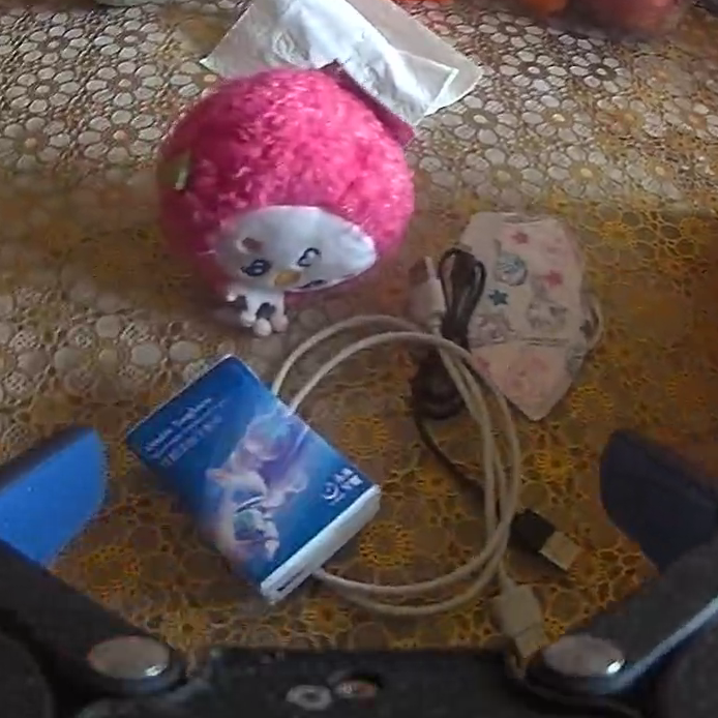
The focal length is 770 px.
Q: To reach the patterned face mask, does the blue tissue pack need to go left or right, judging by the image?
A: right
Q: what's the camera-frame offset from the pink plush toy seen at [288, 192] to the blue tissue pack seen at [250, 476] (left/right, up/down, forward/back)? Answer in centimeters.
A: 1.0 centimeters to the left; 9.4 centimeters down; 2.8 centimeters back
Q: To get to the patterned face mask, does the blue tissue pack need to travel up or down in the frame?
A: up
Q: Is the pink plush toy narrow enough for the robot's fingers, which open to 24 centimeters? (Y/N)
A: Y
